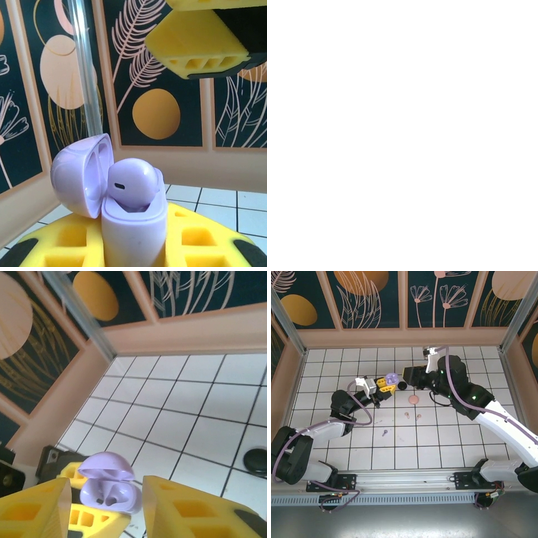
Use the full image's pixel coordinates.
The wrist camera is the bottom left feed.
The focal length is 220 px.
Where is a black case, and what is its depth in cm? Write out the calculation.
Position in the image: (260, 461)
Opposite edges: (260, 448), (260, 477)
Apparent size = 477 - 448 = 29 px
Real size ≈ 5.0 cm
Distance = focal length * real size / apparent size = 220 * 5.0 / 29 = 37.9 cm
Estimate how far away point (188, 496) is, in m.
0.07
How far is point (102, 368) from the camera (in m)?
0.91
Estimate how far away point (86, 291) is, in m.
0.72
